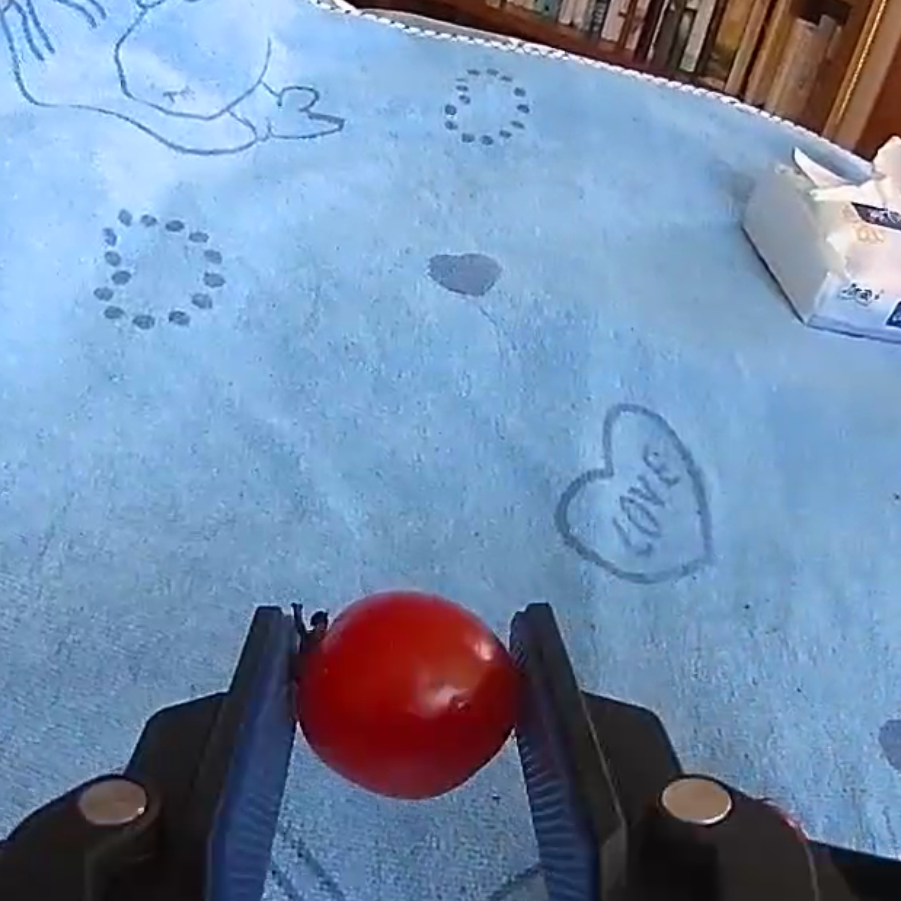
Question: If a slot were cut just big enough for the tissue pack located at [868, 259] to pass through lying flat, could the red tomato located at [408, 693] also pass through it?
Answer: yes

Question: If objects were handed over in order from the top of the image to the bottom, which of the red tomato located at [408, 693] or the tissue pack located at [868, 259] would be handed over last?
Answer: the red tomato

Question: Passing an item from the spot of the red tomato located at [408, 693] to the spot of the tissue pack located at [868, 259], which image direction does it move: right or left?
Answer: right

Question: Tap the red tomato located at [408, 693] on its side nearest the tissue pack located at [868, 259]. Does it scoot left or right as the camera sees it?
Answer: left

Question: If only a small patch of counter is free, is the tissue pack located at [868, 259] the worse one to put there rather than the red tomato located at [408, 693]?
Answer: yes

Question: Suppose you tipped the photo onto its side so its top edge faced right. Which of the tissue pack located at [868, 259] or the red tomato located at [408, 693] would sit nearer the right edge?
Answer: the tissue pack

